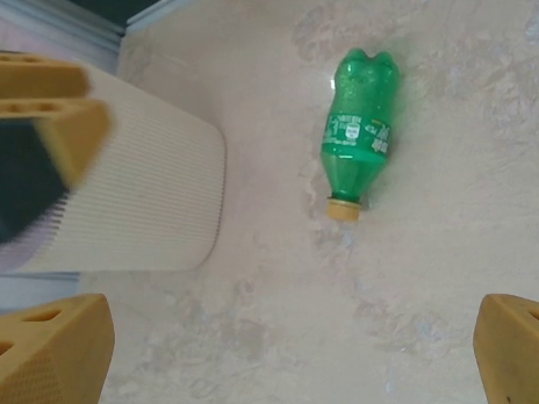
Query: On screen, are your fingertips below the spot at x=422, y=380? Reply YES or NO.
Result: NO.
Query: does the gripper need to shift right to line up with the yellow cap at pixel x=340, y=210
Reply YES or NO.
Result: YES.
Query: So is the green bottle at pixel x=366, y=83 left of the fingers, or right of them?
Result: Right.
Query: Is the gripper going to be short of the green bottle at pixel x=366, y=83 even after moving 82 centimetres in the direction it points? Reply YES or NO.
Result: NO.
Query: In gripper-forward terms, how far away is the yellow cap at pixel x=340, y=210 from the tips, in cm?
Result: 27.6 centimetres.
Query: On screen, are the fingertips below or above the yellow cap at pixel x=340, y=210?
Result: Below.
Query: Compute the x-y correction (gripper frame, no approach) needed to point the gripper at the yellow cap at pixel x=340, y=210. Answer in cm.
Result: Right 4.2 centimetres, down 16.1 centimetres.
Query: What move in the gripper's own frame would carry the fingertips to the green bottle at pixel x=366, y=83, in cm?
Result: Right 6.5 centimetres, down 6.2 centimetres, forward 33.6 centimetres.
